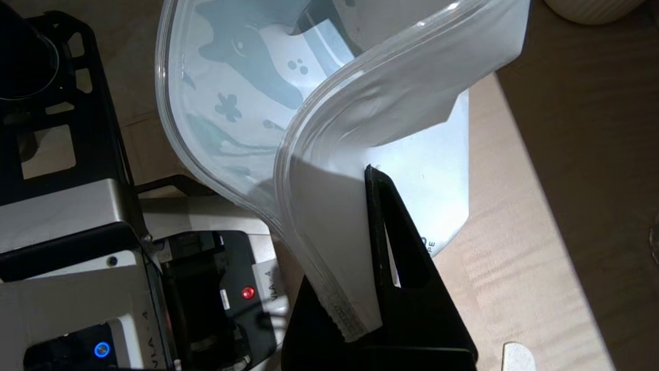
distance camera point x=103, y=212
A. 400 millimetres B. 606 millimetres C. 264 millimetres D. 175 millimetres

A. 400 millimetres

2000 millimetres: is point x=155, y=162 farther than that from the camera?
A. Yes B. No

B. No

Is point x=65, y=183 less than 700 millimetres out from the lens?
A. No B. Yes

B. Yes

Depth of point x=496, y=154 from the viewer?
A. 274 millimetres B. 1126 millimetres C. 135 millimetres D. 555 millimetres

A. 274 millimetres

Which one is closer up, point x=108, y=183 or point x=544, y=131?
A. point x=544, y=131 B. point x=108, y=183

A. point x=544, y=131

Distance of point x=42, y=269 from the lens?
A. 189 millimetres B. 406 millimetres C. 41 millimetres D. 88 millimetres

B. 406 millimetres

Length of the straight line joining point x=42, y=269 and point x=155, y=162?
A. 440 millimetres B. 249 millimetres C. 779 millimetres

C. 779 millimetres

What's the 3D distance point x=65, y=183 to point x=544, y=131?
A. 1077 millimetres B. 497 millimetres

B. 497 millimetres

